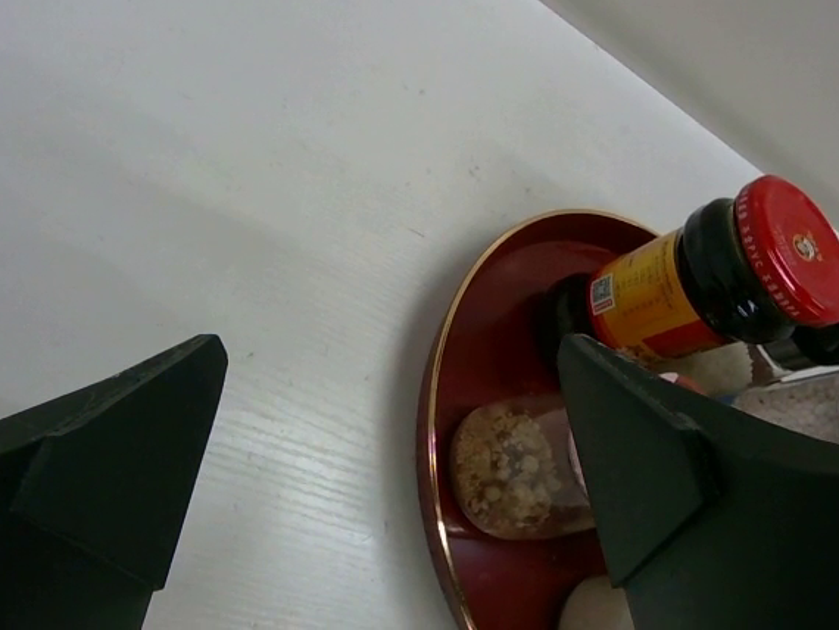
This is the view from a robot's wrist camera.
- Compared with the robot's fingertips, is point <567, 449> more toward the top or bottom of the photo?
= bottom
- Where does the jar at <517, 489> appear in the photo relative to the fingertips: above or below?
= below
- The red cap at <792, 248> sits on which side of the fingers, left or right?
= right
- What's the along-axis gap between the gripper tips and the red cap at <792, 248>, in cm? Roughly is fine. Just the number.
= 7
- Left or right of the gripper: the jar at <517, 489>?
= right
